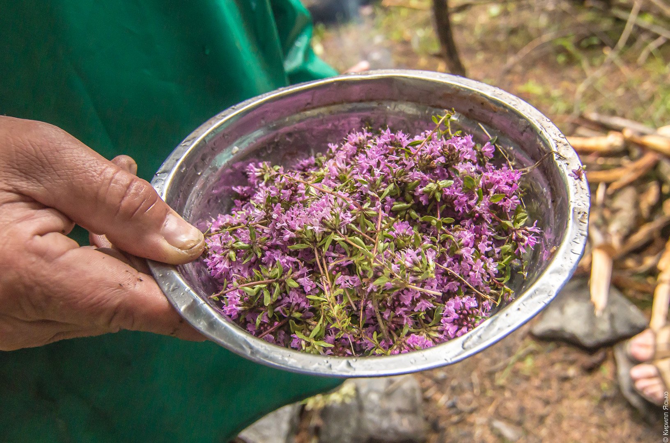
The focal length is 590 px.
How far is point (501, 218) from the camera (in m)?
0.297
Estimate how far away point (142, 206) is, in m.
0.269
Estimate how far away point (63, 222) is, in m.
0.276
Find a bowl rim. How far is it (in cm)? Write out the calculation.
Location: (416, 357)
Endpoints: (162, 287), (588, 217)
Apparent size = √((588 − 162)² + (287 − 217)²) = 432 px
True size ≈ 18.5 cm
Distance from the camera = focal length × true size ÷ apparent size = 590 × 18.5 ÷ 432 = 25.3 cm
